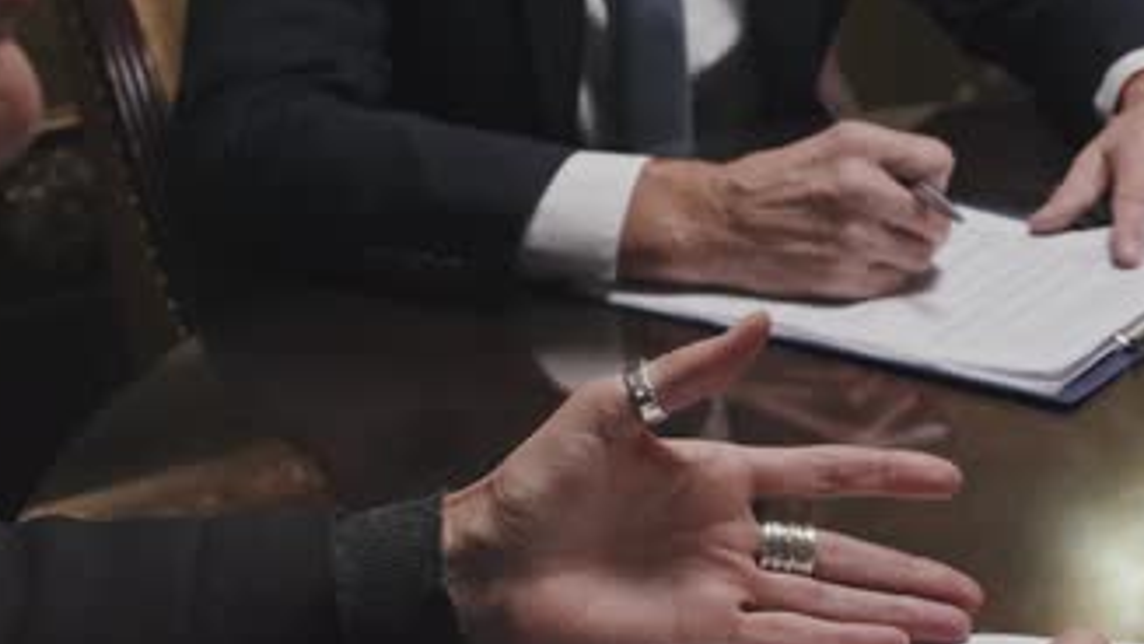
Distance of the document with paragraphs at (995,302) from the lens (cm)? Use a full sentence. The document with paragraphs at (995,302) has a depth from the camera of 146 cm.
